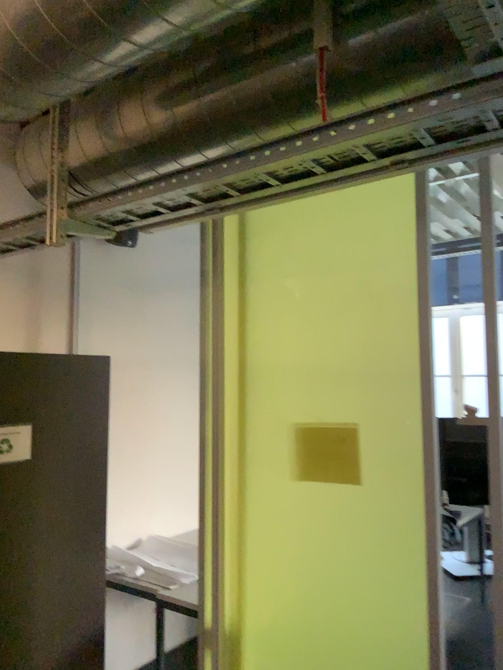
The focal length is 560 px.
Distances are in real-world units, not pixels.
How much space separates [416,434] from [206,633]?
4.29ft

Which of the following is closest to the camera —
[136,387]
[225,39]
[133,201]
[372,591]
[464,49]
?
[464,49]

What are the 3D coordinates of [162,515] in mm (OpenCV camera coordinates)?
(-573, 1225, 3623)

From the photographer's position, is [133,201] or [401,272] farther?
[401,272]

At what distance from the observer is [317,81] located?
1529 mm

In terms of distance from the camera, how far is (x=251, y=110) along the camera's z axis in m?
1.70

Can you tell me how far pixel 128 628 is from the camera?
3.49 metres

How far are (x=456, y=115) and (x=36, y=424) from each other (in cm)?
195

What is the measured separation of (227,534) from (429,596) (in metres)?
0.86

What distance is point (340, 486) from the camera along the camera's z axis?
2.09 meters

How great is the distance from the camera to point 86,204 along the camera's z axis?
78.3 inches

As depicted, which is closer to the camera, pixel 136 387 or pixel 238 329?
pixel 238 329

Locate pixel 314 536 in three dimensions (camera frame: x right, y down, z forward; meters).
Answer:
(0.25, 0.80, 2.14)

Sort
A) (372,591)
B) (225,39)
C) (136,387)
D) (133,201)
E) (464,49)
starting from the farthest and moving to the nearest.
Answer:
(136,387) → (372,591) → (133,201) → (225,39) → (464,49)

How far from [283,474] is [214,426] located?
0.38 metres

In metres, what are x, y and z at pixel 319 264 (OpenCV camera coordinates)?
(0.28, -0.25, 2.22)

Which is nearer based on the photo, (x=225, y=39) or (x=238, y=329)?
(x=225, y=39)

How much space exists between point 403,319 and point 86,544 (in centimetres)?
171

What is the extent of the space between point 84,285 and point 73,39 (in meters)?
2.15

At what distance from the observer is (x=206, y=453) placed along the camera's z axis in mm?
2457

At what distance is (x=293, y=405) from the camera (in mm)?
2240

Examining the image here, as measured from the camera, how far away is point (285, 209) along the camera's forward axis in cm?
232

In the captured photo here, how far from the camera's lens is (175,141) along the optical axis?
1926 mm
